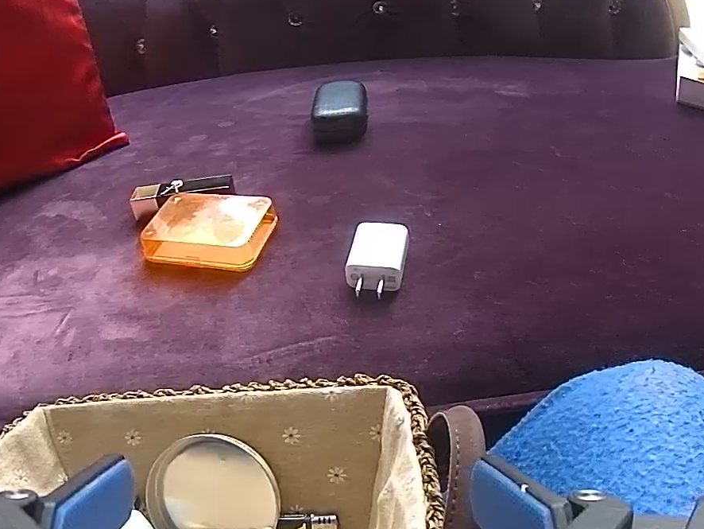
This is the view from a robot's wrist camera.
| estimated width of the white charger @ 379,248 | 33 mm |
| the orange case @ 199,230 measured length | 86 mm |
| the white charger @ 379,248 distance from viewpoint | 344 mm |
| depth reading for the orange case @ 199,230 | 379 mm |
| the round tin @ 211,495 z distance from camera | 305 mm |
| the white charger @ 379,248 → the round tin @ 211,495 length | 169 mm |
